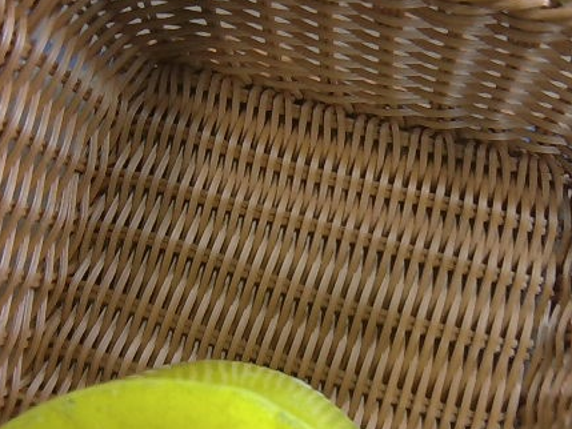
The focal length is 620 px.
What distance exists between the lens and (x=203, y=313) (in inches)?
9.06

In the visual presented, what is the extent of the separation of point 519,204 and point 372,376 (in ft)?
0.273

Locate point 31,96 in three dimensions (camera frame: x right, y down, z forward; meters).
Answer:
(-0.085, -0.039, 0.217)

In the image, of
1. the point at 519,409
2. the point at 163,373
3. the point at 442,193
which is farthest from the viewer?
the point at 442,193

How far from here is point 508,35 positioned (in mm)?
189

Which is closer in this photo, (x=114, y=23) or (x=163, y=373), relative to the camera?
(x=163, y=373)

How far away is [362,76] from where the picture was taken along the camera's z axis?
0.224 m

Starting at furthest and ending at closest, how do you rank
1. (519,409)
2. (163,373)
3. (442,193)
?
(442,193)
(519,409)
(163,373)

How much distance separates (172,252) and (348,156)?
7.6 centimetres

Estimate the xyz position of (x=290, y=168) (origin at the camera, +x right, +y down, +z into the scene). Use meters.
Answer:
(0.002, -0.018, 0.240)

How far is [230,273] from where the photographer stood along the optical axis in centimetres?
23.5

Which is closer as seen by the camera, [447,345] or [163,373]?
[163,373]

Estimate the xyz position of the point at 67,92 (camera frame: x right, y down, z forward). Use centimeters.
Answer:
(-7.7, -4.3, 22.9)

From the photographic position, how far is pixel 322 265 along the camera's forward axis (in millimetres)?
231

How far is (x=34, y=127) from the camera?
0.722 feet

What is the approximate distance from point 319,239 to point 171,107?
7.9cm

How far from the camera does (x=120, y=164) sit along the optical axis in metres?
0.246

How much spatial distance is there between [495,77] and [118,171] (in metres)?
0.143

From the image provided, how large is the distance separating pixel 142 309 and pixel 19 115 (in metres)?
0.078

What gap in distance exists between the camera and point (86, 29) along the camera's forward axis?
0.751 feet

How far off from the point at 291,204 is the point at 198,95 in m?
0.057

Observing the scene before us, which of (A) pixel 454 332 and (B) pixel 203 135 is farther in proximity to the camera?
(B) pixel 203 135

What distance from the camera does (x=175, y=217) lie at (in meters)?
0.240
